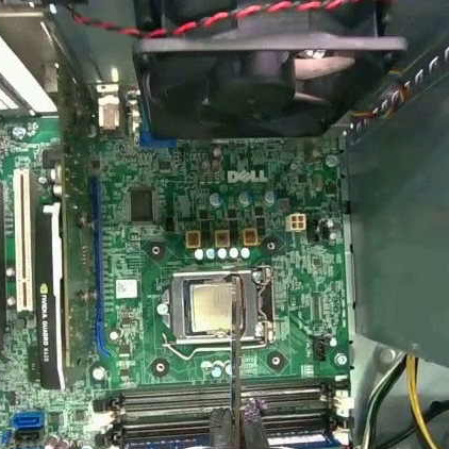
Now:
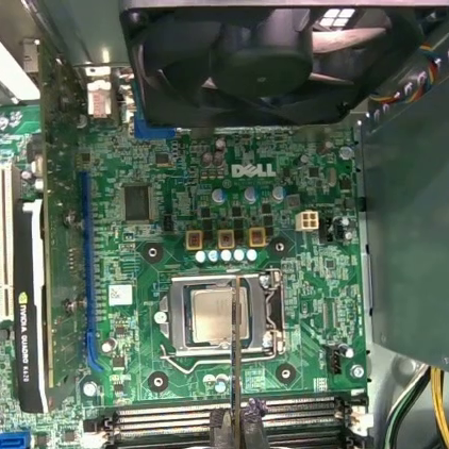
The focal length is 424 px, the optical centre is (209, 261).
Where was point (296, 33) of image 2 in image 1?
[279, 64]
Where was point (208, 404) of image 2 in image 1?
[204, 388]
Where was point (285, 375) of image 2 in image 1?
[275, 361]
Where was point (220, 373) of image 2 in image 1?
[216, 360]
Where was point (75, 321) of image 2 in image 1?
[86, 311]
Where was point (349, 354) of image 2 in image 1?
[333, 343]
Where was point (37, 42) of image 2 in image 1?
[57, 65]
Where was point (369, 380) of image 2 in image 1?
[352, 367]
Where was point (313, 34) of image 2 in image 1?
[296, 63]
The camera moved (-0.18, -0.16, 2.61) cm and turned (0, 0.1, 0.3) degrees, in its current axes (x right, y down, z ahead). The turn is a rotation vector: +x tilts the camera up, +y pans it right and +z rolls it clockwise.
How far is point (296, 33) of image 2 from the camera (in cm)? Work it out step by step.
Match in image 1: (279, 64)
Lens distortion: small
With the camera's turn undone = (279, 64) rotated by (0, -0.1, -0.3) degrees = (277, 64)
Shift in y = 64 - 33 = 31 px
Pixels from centre = 64 - 261 = -197 px
Depth = (focal length * move down - pixels from centre * move ahead) / shift = (424 * (-0.16) - (-197) * 2.61) / 31 = (-67.84 - (-514.17)) / 31 = 446.33 / 31 = 14.4 cm
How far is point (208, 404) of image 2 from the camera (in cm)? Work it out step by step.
Match in image 1: (204, 388)
Lens distortion: small
With the camera's turn undone = (204, 388) rotated by (0, -0.1, -0.3) degrees = (204, 388)
Shift in y = 388 - 404 = -16 px
Pixels from centre = 388 - 261 = 127 px
Depth = (focal length * move down - pixels from centre * move ahead) / shift = (424 * (-0.16) - 127 * 2.61) / (-16) = (-67.84 - 331.47) / (-16) = -399.31 / (-16) = 25.0 cm
